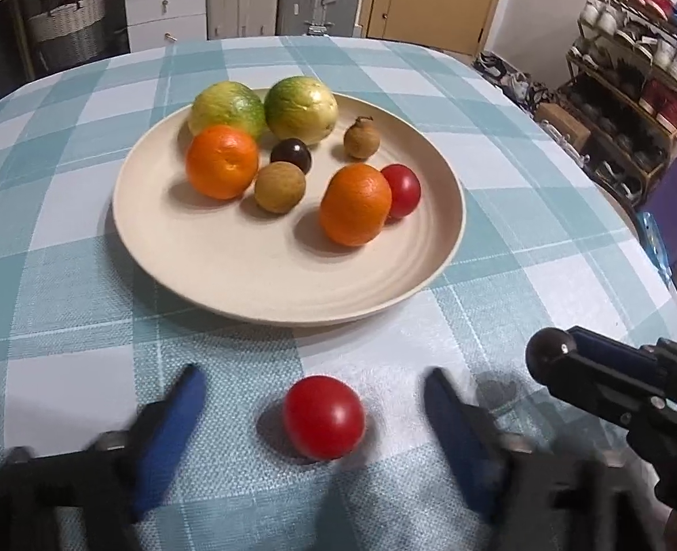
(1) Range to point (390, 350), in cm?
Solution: approximately 15.3 centimetres
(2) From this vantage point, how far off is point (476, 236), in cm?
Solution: approximately 20.8 centimetres
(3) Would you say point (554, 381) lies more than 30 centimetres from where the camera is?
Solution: nope
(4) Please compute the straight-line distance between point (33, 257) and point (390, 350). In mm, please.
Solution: approximately 199 millimetres
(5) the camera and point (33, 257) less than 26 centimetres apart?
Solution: yep
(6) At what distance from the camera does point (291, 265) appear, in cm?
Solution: approximately 16.8 centimetres
